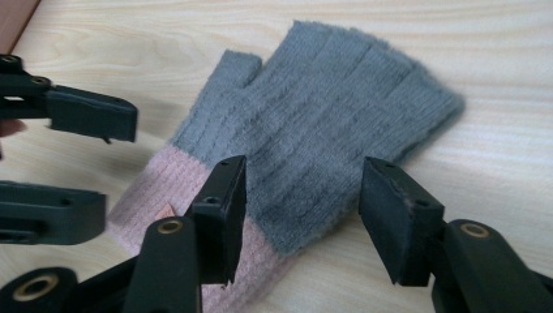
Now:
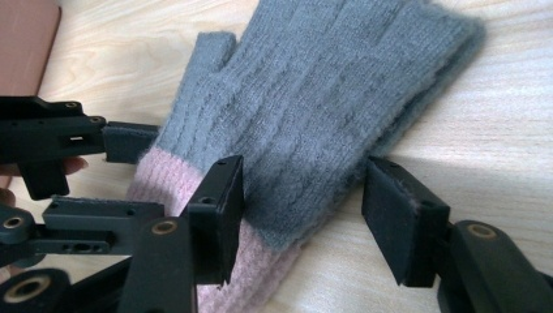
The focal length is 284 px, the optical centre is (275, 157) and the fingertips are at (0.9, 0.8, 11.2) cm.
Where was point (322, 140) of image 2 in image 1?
[334, 167]
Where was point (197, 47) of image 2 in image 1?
[223, 62]
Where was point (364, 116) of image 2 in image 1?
[370, 154]
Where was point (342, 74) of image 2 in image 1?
[355, 116]
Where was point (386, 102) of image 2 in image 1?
[389, 146]
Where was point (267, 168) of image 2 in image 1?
[278, 181]
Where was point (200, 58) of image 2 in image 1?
[225, 72]
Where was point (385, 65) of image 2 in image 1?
[390, 116]
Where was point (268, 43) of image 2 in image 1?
[292, 75]
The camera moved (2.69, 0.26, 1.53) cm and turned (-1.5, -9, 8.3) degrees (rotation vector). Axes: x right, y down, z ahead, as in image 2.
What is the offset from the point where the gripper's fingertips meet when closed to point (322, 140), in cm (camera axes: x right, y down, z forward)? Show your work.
Match in image 1: (334, 167)
Lens distortion: small
Corrected for the turn = (334, 167) rotated by (1.5, 9, -8.3) degrees = (383, 148)
Parallax in x = 383 - 322 = 61 px
Pixels from centre = 383 - 275 = 108 px
Depth = (focal length × move right - pixels from centre × move ahead) / parallax = (284 × 2.69 - 108 × 1.53) / 61 = (763.96 - 165.24) / 61 = 598.72 / 61 = 9.8 cm
Right of the camera = (x - centre x) × depth / focal length = (322 - 275) × 9.8 / 284 = 1.6 cm
Down from the camera = (y - centre y) × depth / focal length = (140 - 157) × 9.8 / 284 = -0.6 cm
From the fingertips = (right, down, depth) - fingertips = (1.6, -0.6, 9.8) - (0.9, 0.8, 11.2) = (0.7, -1.4, -1.4) cm
Would the fingertips close on that exact spot? maybe
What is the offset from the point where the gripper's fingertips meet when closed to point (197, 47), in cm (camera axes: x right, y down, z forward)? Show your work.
Match in image 1: (223, 62)
Lens distortion: small
Corrected for the turn = (223, 62) rotated by (1.5, 9, -8.3) degrees = (254, 61)
Parallax in x = 254 - 197 = 57 px
Pixels from centre = 254 - 275 = -21 px
Depth = (focal length × move right - pixels from centre × move ahead) / parallax = (284 × 2.69 - (-21) × 1.53) / 57 = (763.96 - (-32.13)) / 57 = 796.09 / 57 = 14.0 cm
Right of the camera = (x - centre x) × depth / focal length = (197 - 275) × 14.0 / 284 = -3.8 cm
Down from the camera = (y - centre y) × depth / focal length = (47 - 157) × 14.0 / 284 = -5.4 cm
From the fingertips = (right, down, depth) - fingertips = (-3.8, -5.4, 14.0) - (0.9, 0.8, 11.2) = (-4.7, -6.2, 2.8) cm
Would the fingertips close on that exact spot? no
